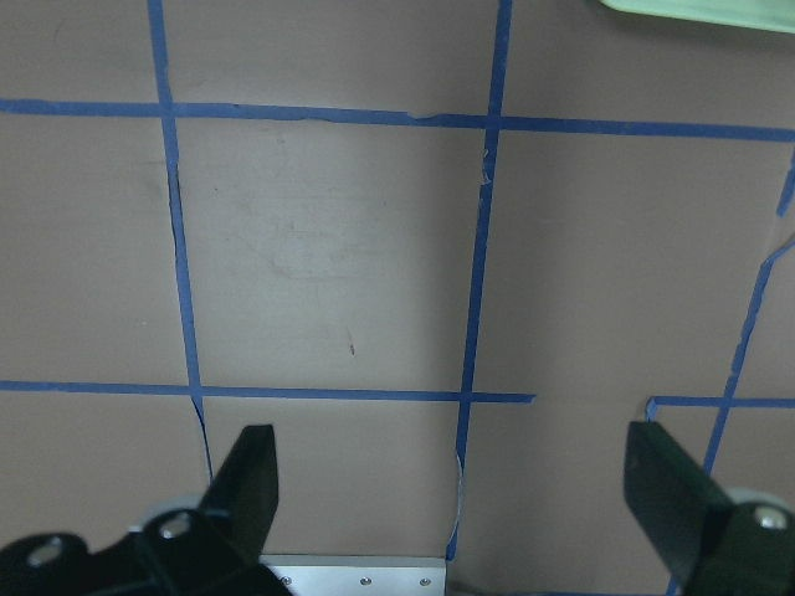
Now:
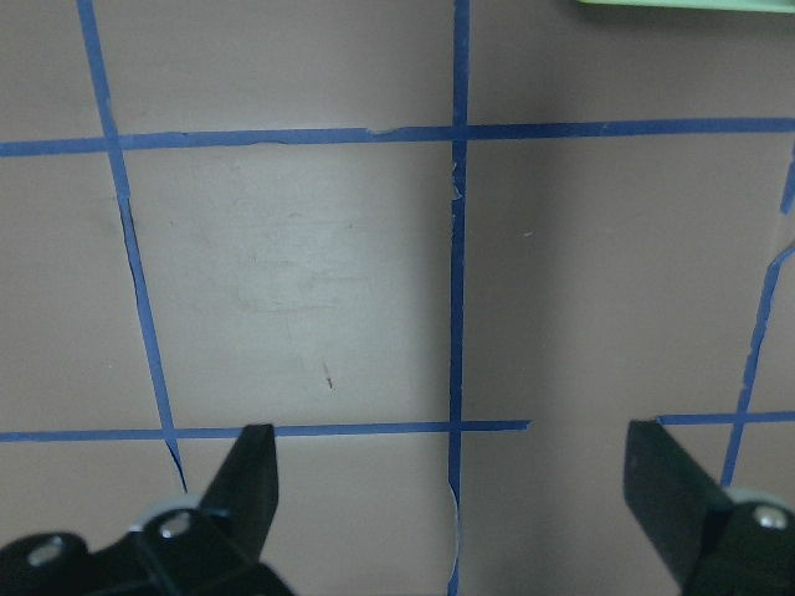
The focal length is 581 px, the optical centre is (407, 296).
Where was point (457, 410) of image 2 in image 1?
[469, 381]
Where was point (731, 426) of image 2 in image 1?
[717, 409]
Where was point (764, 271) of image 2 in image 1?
[758, 268]
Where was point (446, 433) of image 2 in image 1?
[457, 403]
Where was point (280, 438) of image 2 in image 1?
[300, 400]
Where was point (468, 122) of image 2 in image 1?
[502, 113]
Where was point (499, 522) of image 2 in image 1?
[499, 489]
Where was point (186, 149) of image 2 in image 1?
[237, 120]
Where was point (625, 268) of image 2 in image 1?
[633, 258]
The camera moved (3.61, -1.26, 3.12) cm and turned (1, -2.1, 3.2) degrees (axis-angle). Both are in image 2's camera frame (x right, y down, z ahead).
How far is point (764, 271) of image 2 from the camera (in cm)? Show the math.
Same point in image 1: (758, 268)
Lens distortion: small
Corrected for the turn = (758, 268) rotated by (-1, 2.1, -3.2) degrees = (785, 257)
Shift in x = 785 − 764 = 21 px
Pixels from centre = 785 − 407 = 378 px
Depth = (focal length × move right − pixels from centre × move ahead) ÷ shift = (581 × 3.61 − 378 × 3.12) ÷ 21 = (2097.41 − 1179.36) ÷ 21 = 918.05 ÷ 21 = 43.7 cm
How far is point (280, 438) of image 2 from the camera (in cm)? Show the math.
Same point in image 1: (300, 400)
Lens distortion: small
Corrected for the turn = (300, 400) rotated by (-1, 2.1, -3.2) degrees = (328, 415)
Shift in x = 328 − 280 = 48 px
Pixels from centre = 328 − 407 = -79 px
Depth = (focal length × move right − pixels from centre × move ahead) ÷ shift = (581 × 3.61 − (-79) × 3.12) ÷ 48 = (2097.41 − (-246.48)) ÷ 48 = 2343.89 ÷ 48 = 48.8 cm
